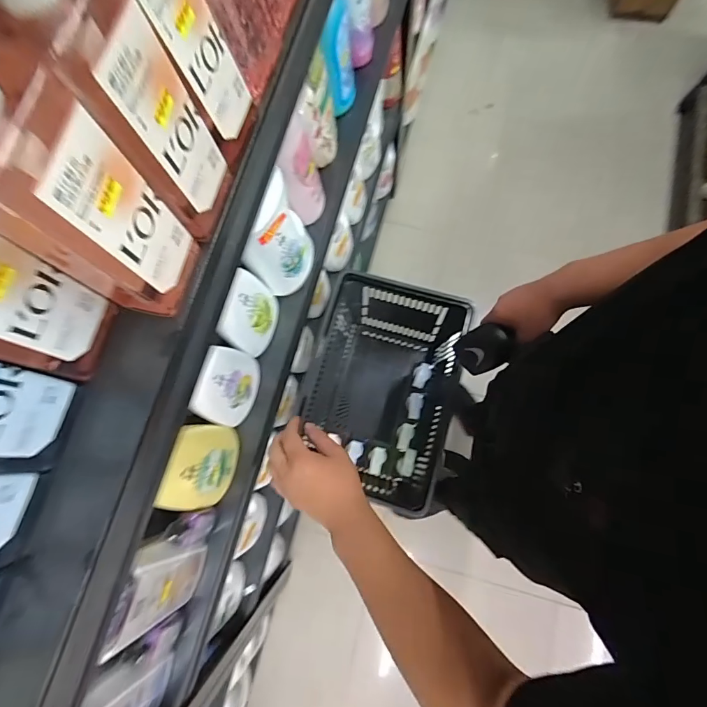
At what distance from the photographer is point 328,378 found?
110.1cm

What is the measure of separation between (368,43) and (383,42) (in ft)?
0.885

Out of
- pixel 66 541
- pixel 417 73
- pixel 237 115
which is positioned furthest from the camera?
pixel 417 73

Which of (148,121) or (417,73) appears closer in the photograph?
(148,121)

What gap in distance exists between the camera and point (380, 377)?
1.151 meters

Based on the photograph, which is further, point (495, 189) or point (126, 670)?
point (495, 189)

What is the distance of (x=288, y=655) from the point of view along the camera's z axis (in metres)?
1.732

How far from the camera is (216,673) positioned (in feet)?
2.518

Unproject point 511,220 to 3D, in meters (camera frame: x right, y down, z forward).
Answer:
(0.933, -0.785, 2.429)

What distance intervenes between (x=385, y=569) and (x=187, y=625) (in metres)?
0.362

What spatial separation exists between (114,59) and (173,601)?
601mm

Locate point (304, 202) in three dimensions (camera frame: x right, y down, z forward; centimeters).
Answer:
(-7.9, -24.3, 66.1)

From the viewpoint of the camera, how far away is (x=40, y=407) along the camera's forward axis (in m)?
0.285

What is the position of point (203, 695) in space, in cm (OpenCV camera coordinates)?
(-25.5, 58.3, 70.2)

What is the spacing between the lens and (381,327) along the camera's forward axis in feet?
3.746

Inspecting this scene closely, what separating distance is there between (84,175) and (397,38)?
1068 millimetres

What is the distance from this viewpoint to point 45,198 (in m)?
0.199

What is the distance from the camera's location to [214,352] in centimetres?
54.5

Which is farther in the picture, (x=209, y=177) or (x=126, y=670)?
(x=126, y=670)

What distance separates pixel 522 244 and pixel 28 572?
2674mm

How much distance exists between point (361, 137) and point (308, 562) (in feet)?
4.603

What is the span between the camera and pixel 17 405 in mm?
267

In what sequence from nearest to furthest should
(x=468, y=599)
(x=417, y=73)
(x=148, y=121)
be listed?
(x=148, y=121) → (x=468, y=599) → (x=417, y=73)
